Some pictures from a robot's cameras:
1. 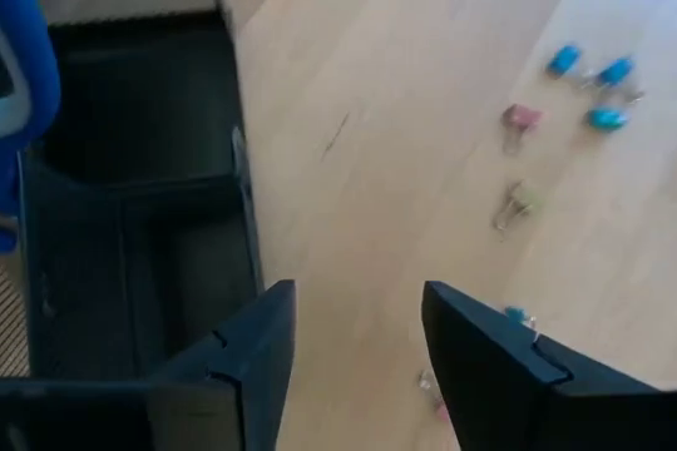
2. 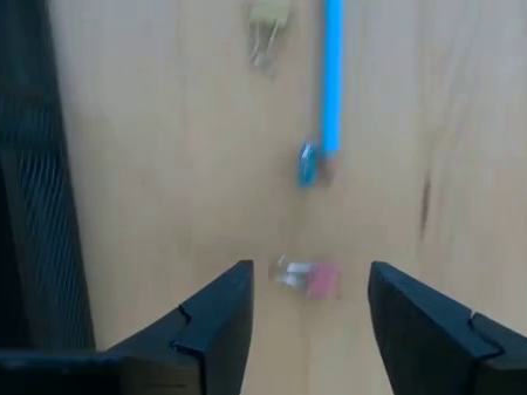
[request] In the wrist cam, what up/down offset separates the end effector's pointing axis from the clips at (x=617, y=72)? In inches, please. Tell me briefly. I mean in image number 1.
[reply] 2.4 inches up relative to the gripper axis.
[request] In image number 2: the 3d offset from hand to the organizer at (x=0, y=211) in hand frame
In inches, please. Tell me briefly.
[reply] 3.9 inches left, 0.6 inches up and 0.8 inches forward.
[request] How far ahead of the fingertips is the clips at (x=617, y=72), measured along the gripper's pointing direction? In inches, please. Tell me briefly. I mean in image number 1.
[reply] 5.8 inches more.
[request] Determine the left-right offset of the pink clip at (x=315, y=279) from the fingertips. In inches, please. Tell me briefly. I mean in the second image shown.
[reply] Around 0.3 inches right.
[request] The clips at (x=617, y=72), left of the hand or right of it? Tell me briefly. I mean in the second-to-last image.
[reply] The clips at (x=617, y=72)? right.
